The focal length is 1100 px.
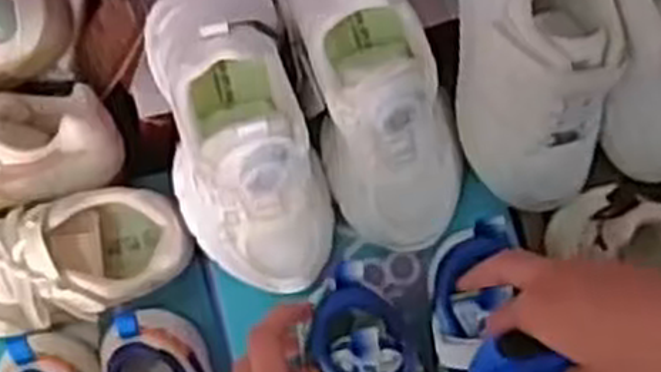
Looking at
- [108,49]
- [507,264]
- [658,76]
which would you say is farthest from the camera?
[108,49]

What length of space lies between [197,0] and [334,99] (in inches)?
3.97

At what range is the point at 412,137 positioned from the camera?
643 mm

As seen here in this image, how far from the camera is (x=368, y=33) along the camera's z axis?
2.177ft

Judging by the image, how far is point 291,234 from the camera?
2.125 feet

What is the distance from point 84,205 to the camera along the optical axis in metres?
0.682

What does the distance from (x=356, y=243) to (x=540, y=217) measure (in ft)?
0.394

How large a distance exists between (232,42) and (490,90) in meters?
0.157

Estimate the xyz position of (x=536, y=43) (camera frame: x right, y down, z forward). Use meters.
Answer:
(0.113, -0.078, 0.609)

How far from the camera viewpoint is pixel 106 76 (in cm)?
71.6

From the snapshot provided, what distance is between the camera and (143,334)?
26.29 inches

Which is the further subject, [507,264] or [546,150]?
[546,150]

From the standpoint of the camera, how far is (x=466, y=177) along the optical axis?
694 mm

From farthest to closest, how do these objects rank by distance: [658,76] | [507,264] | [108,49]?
[108,49] > [658,76] > [507,264]

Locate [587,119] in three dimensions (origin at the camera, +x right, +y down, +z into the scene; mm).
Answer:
(153, -40, 656)

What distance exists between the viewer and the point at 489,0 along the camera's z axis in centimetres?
62.8

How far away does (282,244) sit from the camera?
2.140ft

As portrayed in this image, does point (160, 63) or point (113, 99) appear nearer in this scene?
point (160, 63)

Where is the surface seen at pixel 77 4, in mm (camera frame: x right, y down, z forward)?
(-170, -122, 738)

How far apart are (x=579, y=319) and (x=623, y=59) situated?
19.3cm

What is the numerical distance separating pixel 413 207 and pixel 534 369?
160 mm

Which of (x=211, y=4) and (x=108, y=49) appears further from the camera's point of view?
(x=108, y=49)

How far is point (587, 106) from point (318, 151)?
0.166 meters
